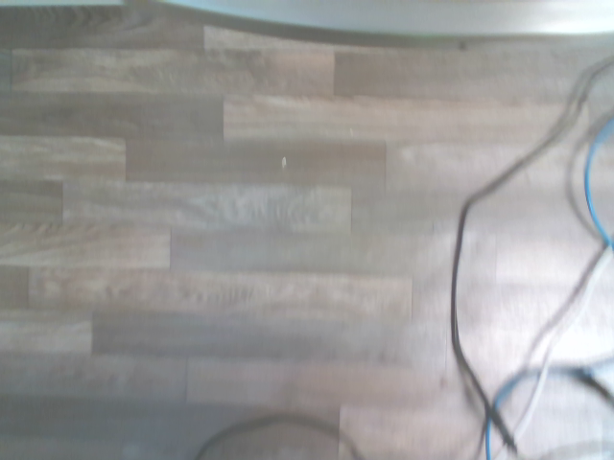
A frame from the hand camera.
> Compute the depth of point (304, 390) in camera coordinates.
89.0 centimeters
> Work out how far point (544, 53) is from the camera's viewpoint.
85.1 centimeters
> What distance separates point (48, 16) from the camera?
87.6 centimeters
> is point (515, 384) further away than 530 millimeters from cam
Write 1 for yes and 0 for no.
1
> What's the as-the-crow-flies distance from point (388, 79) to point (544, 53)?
22.7 centimeters
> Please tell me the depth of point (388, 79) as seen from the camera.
86.1 centimeters
